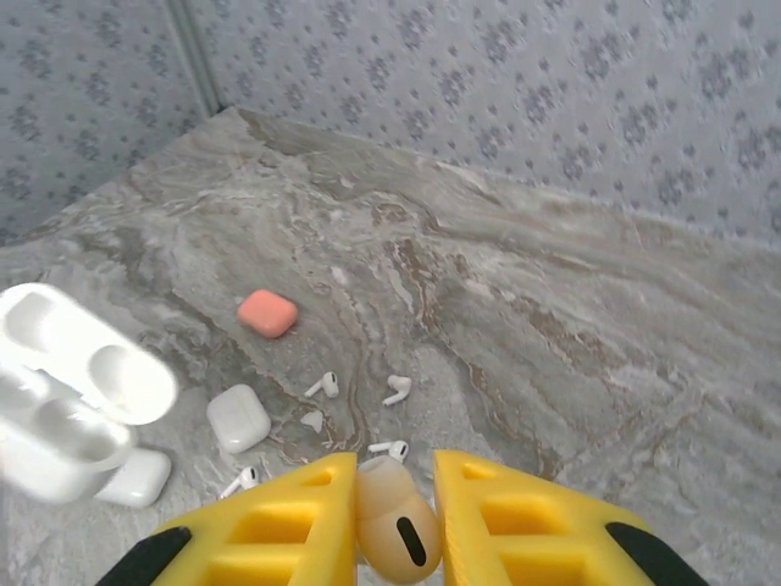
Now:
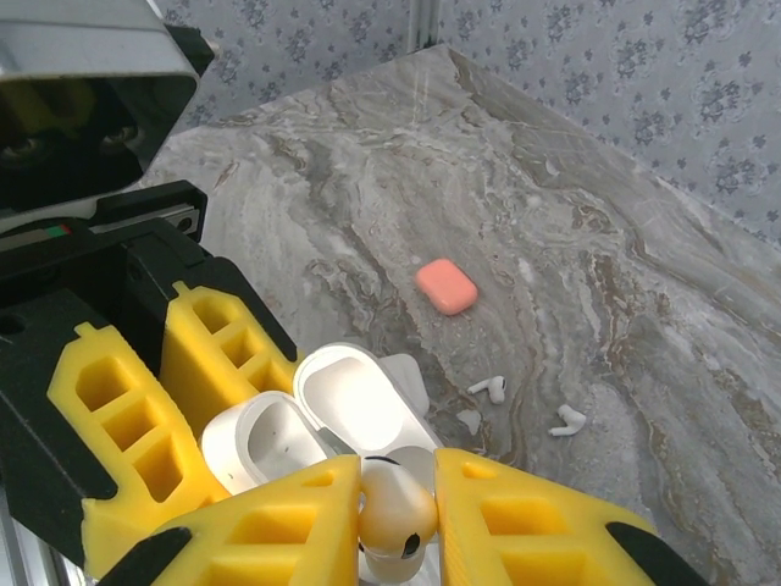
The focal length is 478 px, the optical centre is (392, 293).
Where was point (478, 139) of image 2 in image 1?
[278, 178]
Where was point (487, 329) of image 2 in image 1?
[314, 336]
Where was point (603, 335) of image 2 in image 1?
[416, 305]
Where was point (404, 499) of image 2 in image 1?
moved
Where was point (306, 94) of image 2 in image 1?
[108, 187]
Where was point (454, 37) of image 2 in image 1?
[240, 97]
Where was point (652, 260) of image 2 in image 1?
[445, 230]
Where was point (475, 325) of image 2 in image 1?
[303, 337]
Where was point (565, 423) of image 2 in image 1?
[396, 390]
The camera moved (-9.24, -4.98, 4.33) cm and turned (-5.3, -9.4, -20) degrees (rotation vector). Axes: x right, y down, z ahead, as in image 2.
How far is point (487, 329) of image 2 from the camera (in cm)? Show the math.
In image 1: (314, 336)
Lens distortion: small
With the camera's turn undone = (314, 336) rotated by (5.3, 9.4, 20) degrees = (389, 277)
Parallax in x = 389 - 487 = -98 px
Pixels from centre = 389 - 392 = -3 px
Depth = (focal length × move right - pixels from centre × move ahead) / parallax = (478 × (-9.24) - (-3) × 4.33) / (-98) = (-4416.72 - (-12.99)) / (-98) = -4403.73 / (-98) = 44.9 cm
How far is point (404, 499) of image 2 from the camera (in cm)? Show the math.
In image 1: it moved, so can't triangulate
Estimated depth ≈ 8.6 cm
